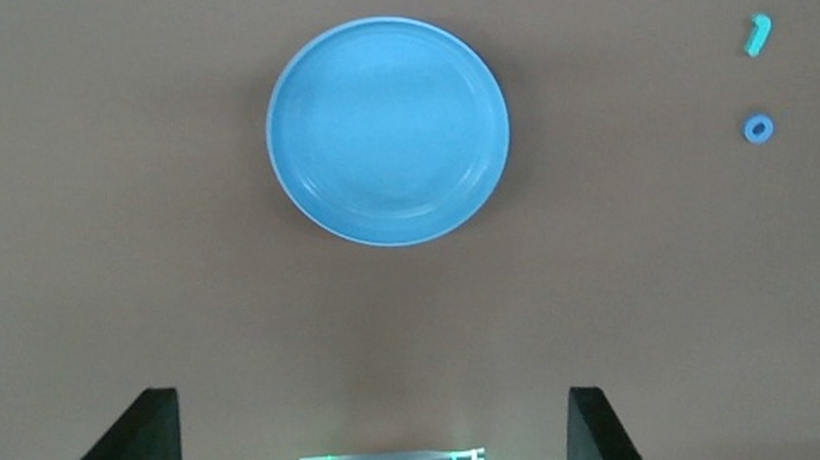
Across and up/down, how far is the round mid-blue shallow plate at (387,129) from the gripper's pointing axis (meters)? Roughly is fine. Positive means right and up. [-0.02, 0.05]
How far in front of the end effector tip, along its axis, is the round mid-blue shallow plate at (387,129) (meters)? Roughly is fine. 0.40
